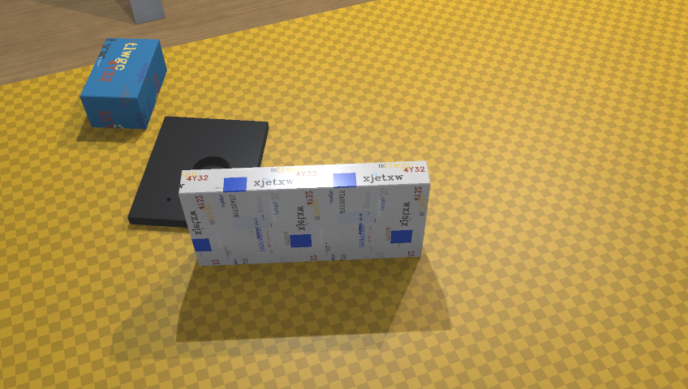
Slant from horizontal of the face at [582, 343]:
0°
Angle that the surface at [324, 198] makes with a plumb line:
0°
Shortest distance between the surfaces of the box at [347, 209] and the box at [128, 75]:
188 mm
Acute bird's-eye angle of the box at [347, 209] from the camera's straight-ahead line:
88°
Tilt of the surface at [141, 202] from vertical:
90°
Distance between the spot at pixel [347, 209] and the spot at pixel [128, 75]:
341 mm
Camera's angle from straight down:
41°
